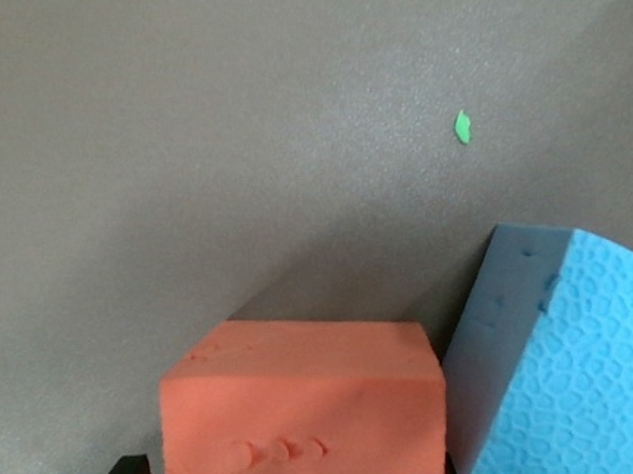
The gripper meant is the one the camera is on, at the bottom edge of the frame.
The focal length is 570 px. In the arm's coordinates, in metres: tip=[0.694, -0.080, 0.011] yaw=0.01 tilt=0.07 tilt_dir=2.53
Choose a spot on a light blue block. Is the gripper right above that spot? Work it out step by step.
Light blue block: at (626, 392)
Going straight down, the gripper lands at: (297, 470)
Error right in the picture ≈ 0.073 m
Error up in the picture ≈ 0.036 m
Picture right, in the arm's axes = (cos(yaw), sin(yaw)) = (cos(0.01), sin(0.01)) = (1.000, 0.010)
Picture up, in the arm's axes = (-sin(yaw), cos(yaw)) = (-0.010, 1.000)
Move = error right × picture right + error up × picture up = 0.073 × (1.000, 0.010) + 0.036 × (-0.010, 1.000) = (0.073, 0.037) m
Target = tip + move = (0.694, -0.080) + (0.073, 0.037) = (0.767, -0.043) m
Distance to move = √(0.073² + 0.037²) = 0.082 m
Lined up (within 0.02 m)? 0.082 ≥ 0.02, so no
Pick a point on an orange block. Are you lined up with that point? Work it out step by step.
Orange block: at (304, 429)
Going straight down, the gripper lands at: (297, 470)
Error right in the picture ≈ 0.006 m
Error up in the picture ≈ 0.027 m
Picture right, in the arm's axes = (cos(yaw), sin(yaw)) = (cos(0.01), sin(0.01)) = (1.000, 0.010)
Picture up, in the arm's axes = (-sin(yaw), cos(yaw)) = (-0.010, 1.000)
Move = error right × picture right + error up × picture up = 0.006 × (1.000, 0.010) + 0.027 × (-0.010, 1.000) = (0.006, 0.027) m
Target = tip + move = (0.694, -0.080) + (0.006, 0.027) = (0.700, -0.053) m
Distance to move = √(0.006² + 0.027²) = 0.028 m
Lined up (within 0.02 m)? 0.028 ≥ 0.02, so no
